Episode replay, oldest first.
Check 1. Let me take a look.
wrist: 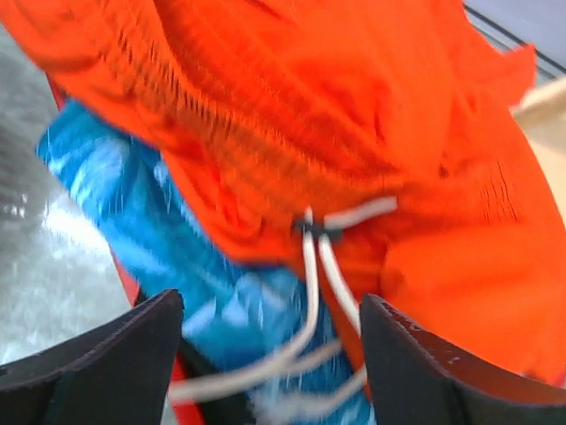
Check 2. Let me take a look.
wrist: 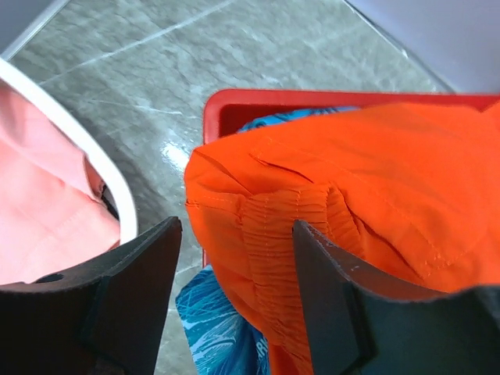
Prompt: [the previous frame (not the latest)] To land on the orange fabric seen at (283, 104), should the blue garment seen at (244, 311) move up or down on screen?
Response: up

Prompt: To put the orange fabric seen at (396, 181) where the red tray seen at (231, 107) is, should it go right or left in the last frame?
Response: left

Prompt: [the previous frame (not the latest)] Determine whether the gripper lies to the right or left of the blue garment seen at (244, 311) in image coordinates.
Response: right

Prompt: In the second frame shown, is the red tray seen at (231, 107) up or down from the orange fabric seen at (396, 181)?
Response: up

